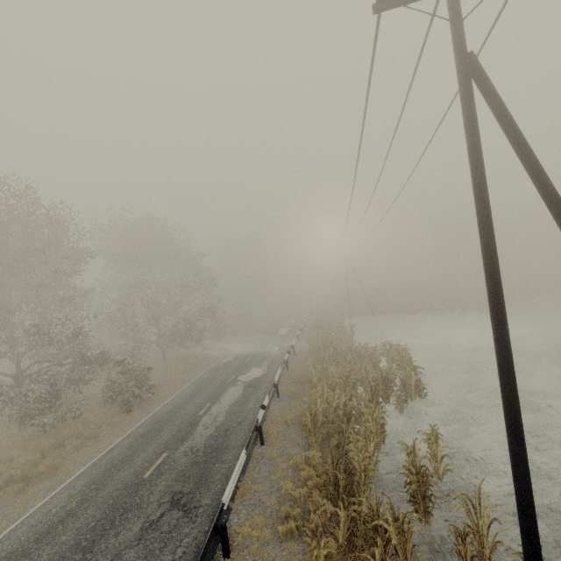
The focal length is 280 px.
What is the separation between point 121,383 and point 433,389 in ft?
63.4

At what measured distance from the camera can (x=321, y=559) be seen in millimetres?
6156

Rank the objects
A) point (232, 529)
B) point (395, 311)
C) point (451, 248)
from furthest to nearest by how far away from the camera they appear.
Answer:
point (451, 248)
point (395, 311)
point (232, 529)

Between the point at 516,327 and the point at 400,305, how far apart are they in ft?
56.1

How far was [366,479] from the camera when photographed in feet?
27.9

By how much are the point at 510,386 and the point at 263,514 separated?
7.76m

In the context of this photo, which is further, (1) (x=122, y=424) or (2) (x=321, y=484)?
(1) (x=122, y=424)

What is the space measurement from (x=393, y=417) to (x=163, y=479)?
34.0ft

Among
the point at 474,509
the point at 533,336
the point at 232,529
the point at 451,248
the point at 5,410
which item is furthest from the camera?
the point at 451,248

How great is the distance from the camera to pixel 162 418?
53.0 feet

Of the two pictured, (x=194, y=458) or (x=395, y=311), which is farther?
(x=395, y=311)

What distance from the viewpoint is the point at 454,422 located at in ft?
40.9

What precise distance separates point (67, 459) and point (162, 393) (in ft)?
25.9

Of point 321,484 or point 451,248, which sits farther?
point 451,248

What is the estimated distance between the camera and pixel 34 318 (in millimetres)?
20969

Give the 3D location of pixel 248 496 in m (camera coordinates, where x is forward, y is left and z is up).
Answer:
(9.31, 1.06, -7.17)

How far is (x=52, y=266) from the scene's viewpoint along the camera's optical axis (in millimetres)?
18266

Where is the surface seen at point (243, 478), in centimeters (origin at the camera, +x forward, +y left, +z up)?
(1021, 136, -720)

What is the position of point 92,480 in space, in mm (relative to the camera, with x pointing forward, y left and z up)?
(11148, 7473, -7961)

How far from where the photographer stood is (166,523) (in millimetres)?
8391

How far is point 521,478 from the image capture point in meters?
5.18
